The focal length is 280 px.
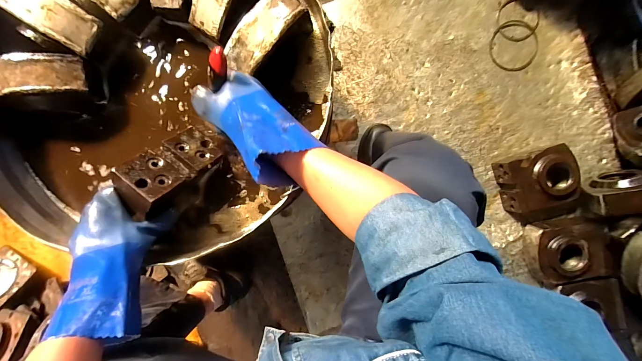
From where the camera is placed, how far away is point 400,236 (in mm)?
230

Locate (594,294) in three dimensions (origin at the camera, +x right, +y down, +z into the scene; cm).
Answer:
(62.5, 26.0, 63.0)

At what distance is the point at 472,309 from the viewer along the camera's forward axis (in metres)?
0.163

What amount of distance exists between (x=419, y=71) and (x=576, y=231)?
550 mm

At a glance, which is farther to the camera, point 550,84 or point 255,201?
point 550,84

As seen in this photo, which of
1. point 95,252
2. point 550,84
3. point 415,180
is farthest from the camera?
point 550,84

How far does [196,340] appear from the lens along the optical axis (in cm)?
77.9

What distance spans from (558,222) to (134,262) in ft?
2.963

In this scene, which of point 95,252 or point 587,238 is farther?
point 587,238

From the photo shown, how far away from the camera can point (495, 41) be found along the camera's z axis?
0.761m

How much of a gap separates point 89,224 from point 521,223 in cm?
91.4

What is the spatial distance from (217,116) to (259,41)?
147mm

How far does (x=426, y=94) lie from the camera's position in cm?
76.2

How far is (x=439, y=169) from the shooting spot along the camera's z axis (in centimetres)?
31.0

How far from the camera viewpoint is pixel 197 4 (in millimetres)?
415

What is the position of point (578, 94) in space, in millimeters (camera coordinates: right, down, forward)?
(673, -225, 722)

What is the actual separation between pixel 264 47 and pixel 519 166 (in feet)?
2.134

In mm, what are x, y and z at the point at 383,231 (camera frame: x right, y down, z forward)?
(54, 44, 241)

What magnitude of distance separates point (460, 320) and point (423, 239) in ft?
0.219

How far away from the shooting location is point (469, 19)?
766mm

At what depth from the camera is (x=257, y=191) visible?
0.483 m

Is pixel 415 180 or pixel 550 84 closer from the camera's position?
pixel 415 180

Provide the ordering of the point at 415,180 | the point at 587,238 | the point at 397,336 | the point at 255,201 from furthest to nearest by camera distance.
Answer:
the point at 587,238, the point at 255,201, the point at 415,180, the point at 397,336
